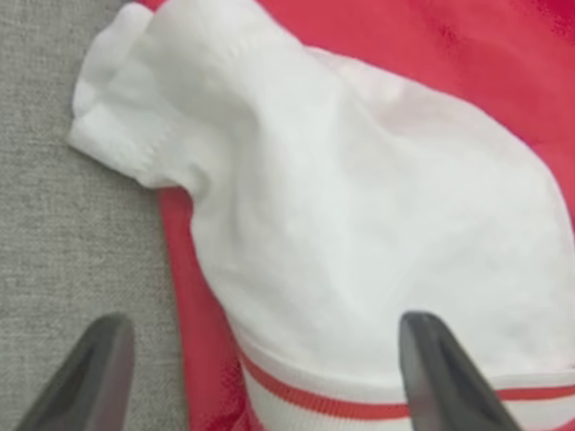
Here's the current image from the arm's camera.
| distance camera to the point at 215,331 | 5.9 in |
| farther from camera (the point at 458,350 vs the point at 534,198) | The point at 534,198 |
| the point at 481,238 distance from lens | 6.1 in |
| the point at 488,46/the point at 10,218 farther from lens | The point at 488,46 |
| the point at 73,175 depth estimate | 6.2 in |
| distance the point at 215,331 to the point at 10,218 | 2.1 in |
